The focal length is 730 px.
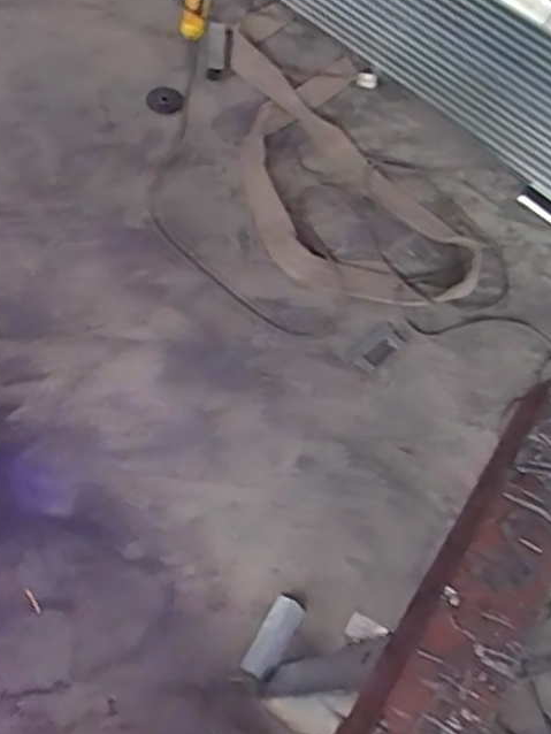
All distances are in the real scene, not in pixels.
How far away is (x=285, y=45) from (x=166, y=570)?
1359 millimetres

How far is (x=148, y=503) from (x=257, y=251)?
1.858ft

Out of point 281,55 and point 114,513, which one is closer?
point 114,513

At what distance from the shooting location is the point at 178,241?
1491 mm

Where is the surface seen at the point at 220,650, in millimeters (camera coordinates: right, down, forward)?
(-91, 454, 1202)

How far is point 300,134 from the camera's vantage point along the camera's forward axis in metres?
1.639

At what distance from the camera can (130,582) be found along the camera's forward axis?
120.8 cm

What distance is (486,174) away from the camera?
1.708 m

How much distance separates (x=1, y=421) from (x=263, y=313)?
1.784 feet

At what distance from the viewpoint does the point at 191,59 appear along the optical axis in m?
1.710

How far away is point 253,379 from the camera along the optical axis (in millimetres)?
1387

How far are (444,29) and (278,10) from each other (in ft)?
1.530

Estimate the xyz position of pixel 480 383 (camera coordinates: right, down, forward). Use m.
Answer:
(0.397, 0.030, 1.470)

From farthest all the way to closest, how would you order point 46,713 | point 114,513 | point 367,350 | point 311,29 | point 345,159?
point 311,29 > point 345,159 > point 367,350 > point 114,513 > point 46,713

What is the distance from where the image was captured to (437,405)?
4.745 feet

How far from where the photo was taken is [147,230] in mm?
1498

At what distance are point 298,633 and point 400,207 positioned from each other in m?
0.936

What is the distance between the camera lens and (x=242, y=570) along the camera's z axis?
1248 millimetres

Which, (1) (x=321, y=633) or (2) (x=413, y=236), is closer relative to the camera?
(1) (x=321, y=633)

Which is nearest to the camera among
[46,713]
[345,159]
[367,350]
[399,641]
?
[399,641]

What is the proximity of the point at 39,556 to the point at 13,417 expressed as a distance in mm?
246

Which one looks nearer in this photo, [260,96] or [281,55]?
[260,96]

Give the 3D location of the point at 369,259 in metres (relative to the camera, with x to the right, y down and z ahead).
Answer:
(0.196, -0.228, 1.541)
